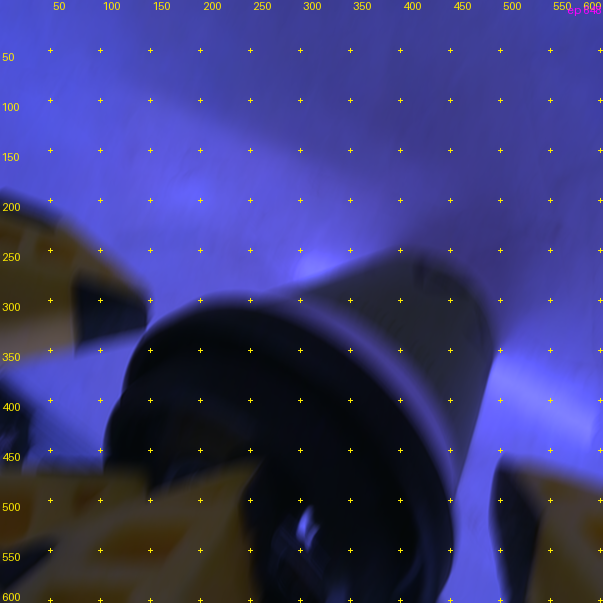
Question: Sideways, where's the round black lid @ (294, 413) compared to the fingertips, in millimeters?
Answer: Left: 16 millimeters

